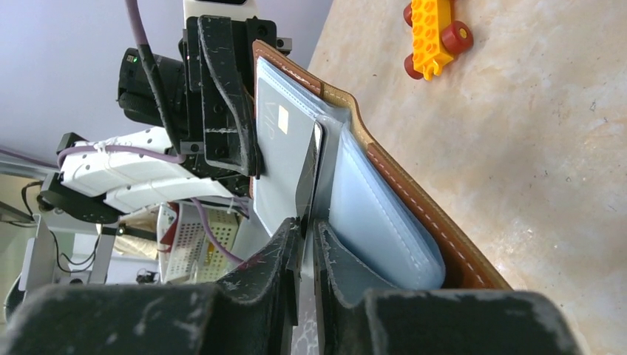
Operator: How far the fingers are from the chip card seen at x=279, y=140? Measure in centimeters.
Robot: 4.1 cm.
